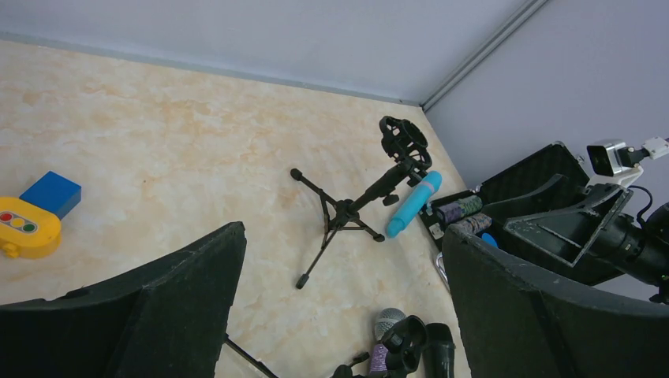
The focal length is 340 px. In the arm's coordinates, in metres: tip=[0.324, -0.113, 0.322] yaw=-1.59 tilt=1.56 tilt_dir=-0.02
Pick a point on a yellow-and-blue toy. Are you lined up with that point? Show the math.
Yellow-and-blue toy: at (33, 213)
Spot straight below the gripper: (186, 368)
Error right in the image ≈ -0.179 m
Error up in the image ≈ 0.106 m
Image right, in the arm's axes = (cos(yaw), sin(yaw)) = (cos(-1.59), sin(-1.59)) = (-0.019, -1.000)
Image up, in the arm's axes = (-sin(yaw), cos(yaw)) = (1.000, -0.019)
Move = error right × image right + error up × image up = -0.179 × (-0.019, -1.000) + 0.106 × (1.000, -0.019) = (0.109, 0.177) m
Target = tip + move = (0.324, -0.113) + (0.109, 0.177) = (0.433, 0.064) m
Distance to move = √(0.109² + 0.177²) = 0.208 m
Lined up (within 0.02 m)? 0.208 ≥ 0.02, so no
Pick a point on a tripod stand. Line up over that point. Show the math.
Tripod stand: at (402, 141)
Spot straight below the gripper: (186, 368)
Error right in the image ≈ 0.177 m
Error up in the image ≈ 0.276 m
Image right, in the arm's axes = (cos(yaw), sin(yaw)) = (cos(-1.59), sin(-1.59)) = (-0.019, -1.000)
Image up, in the arm's axes = (-sin(yaw), cos(yaw)) = (1.000, -0.019)
Move = error right × image right + error up × image up = 0.177 × (-0.019, -1.000) + 0.276 × (1.000, -0.019) = (0.273, -0.182) m
Target = tip + move = (0.324, -0.113) + (0.273, -0.182) = (0.597, -0.295) m
Distance to move = √(0.273² + (-0.182)²) = 0.328 m
Lined up before moving (within 0.02 m)? 0.328 ≥ 0.02, so no
